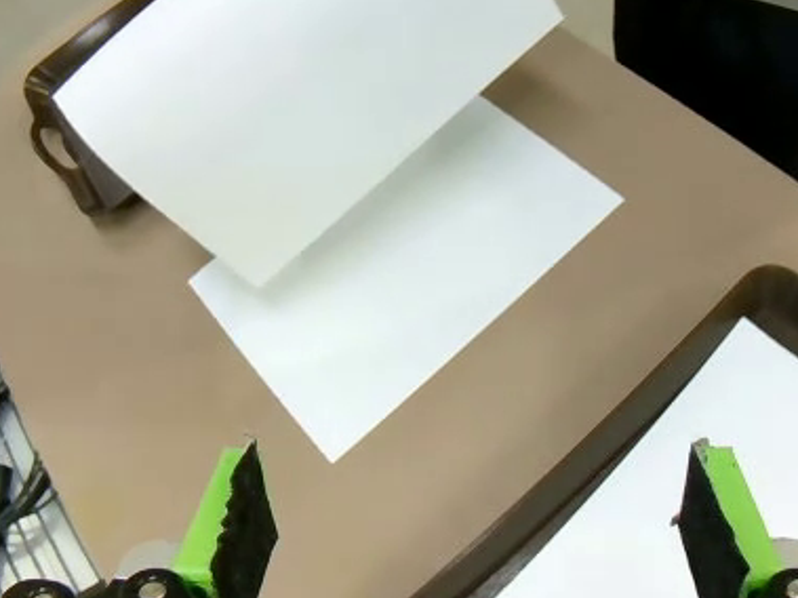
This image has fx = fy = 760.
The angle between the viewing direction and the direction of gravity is 30 deg.
